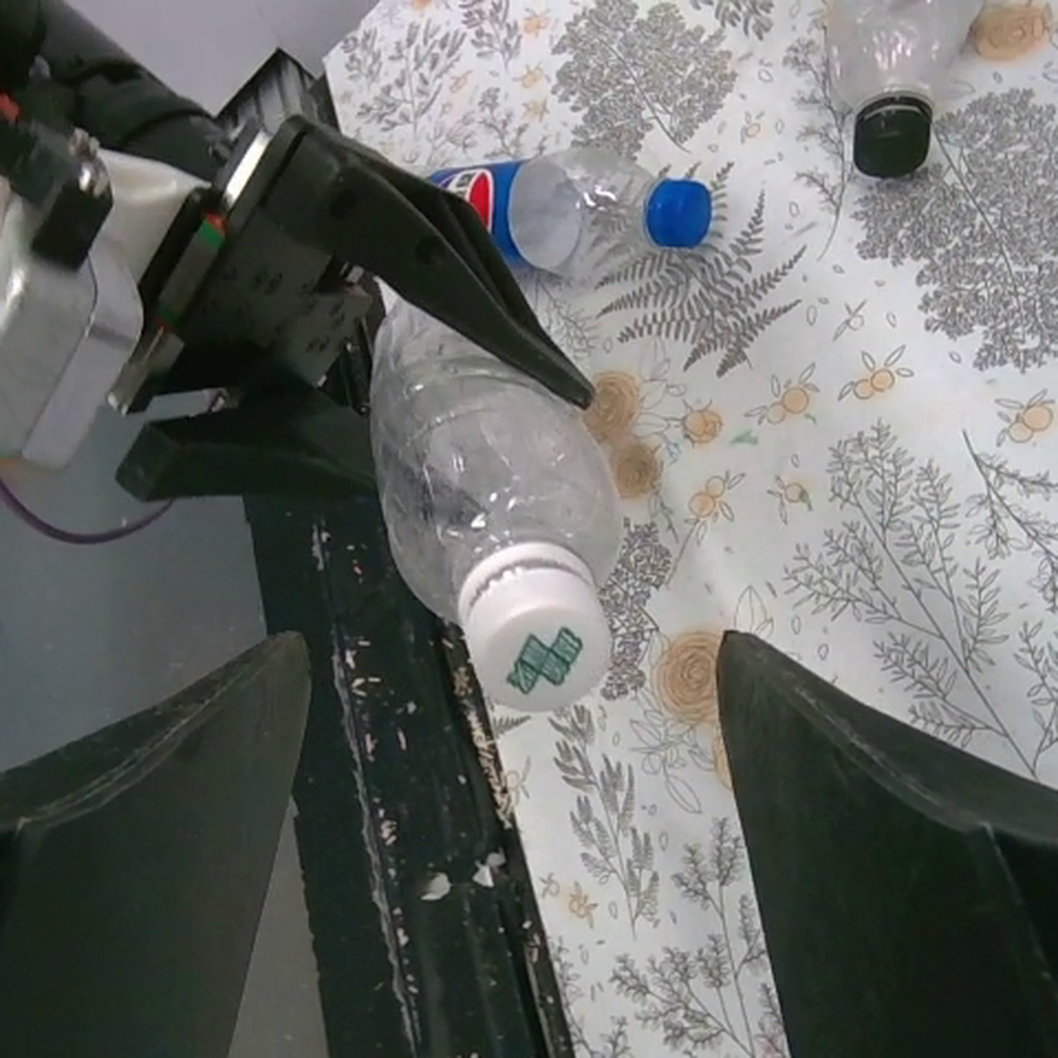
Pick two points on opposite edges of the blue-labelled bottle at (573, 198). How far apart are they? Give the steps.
True size ~ 6.6 cm
Edge pixels: (565, 150), (586, 276)
Apparent size = sqrt((586 - 565)**2 + (276 - 150)**2) = 128 px
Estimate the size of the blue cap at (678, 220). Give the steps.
True size ~ 2.9 cm
Edge pixels: (678, 181), (678, 247)
Apparent size = 247 - 181 = 66 px
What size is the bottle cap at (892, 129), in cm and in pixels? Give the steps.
True size ~ 3.1 cm
Edge pixels: (892, 98), (892, 177)
Apparent size = 177 - 98 = 79 px
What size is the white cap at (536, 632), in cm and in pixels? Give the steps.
True size ~ 3.6 cm
Edge pixels: (510, 546), (560, 706)
Apparent size = sqrt((560 - 510)**2 + (706 - 546)**2) = 168 px
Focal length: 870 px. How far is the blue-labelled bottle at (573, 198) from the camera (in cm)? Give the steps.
Depth = focal length * true size / apparent size = 870 * 6.6 / 128 = 44.9 cm
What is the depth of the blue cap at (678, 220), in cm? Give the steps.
Depth = focal length * true size / apparent size = 870 * 2.9 / 66 = 38.2 cm
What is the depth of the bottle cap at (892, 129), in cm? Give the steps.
Depth = focal length * true size / apparent size = 870 * 3.1 / 79 = 34.1 cm
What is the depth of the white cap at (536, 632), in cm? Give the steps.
Depth = focal length * true size / apparent size = 870 * 3.6 / 168 = 18.6 cm
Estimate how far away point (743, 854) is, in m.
0.34
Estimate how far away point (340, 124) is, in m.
0.67
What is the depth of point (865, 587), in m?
0.34
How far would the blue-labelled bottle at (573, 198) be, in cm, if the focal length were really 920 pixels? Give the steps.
Depth = focal length * true size / apparent size = 920 * 6.6 / 128 = 47.4 cm
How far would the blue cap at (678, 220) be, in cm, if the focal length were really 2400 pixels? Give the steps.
Depth = focal length * true size / apparent size = 2400 * 2.9 / 66 = 105.5 cm
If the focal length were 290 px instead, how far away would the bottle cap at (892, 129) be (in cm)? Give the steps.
Depth = focal length * true size / apparent size = 290 * 3.1 / 79 = 11.4 cm
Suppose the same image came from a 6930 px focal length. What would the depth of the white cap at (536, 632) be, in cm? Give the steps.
Depth = focal length * true size / apparent size = 6930 * 3.6 / 168 = 148.5 cm
